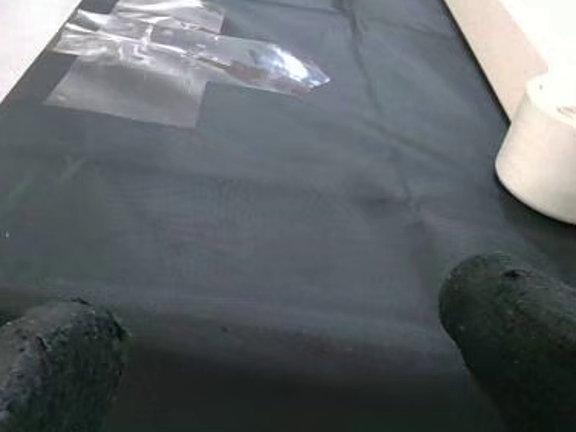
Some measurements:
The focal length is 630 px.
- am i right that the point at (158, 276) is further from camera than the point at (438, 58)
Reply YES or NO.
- NO.
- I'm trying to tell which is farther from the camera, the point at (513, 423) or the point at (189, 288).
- The point at (189, 288).
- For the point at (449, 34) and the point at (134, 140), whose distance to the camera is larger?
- The point at (449, 34).
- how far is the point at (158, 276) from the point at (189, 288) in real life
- Approx. 1.0 cm.
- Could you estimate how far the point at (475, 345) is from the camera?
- Approx. 9.3 cm.
